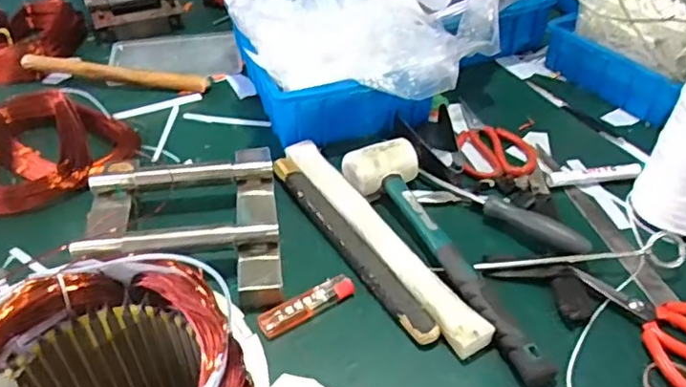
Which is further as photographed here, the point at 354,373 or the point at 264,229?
the point at 264,229

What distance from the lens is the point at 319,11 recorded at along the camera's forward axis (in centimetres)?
68.7

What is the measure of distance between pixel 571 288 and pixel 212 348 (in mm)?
348

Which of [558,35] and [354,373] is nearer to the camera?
[354,373]

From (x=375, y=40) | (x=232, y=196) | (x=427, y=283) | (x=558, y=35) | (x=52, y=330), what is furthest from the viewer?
(x=558, y=35)

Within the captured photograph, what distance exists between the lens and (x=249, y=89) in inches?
29.42

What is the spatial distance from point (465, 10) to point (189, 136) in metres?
0.364

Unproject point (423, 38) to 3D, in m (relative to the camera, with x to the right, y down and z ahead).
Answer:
(0.088, -0.168, 0.635)

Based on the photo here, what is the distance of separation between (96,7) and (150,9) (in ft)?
0.250

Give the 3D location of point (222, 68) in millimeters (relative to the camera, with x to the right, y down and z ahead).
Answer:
(-168, -174, 810)

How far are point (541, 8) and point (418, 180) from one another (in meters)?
0.311

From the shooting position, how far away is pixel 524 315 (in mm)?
499

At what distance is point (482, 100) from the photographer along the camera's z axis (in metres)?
0.736

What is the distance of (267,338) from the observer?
47.6 cm

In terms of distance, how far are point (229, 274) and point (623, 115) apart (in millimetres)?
500

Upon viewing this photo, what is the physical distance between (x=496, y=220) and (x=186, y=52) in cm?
51.6

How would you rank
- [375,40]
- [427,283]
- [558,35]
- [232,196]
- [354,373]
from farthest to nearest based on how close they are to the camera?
[558,35]
[375,40]
[232,196]
[427,283]
[354,373]

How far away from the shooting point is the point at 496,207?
567 mm

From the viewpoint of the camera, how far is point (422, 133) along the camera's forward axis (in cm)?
71.2

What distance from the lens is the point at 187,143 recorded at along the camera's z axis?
67.6 centimetres

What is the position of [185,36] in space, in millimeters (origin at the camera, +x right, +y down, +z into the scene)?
(-234, -233, 868)

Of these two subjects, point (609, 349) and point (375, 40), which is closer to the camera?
point (609, 349)

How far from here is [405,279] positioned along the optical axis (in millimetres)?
510
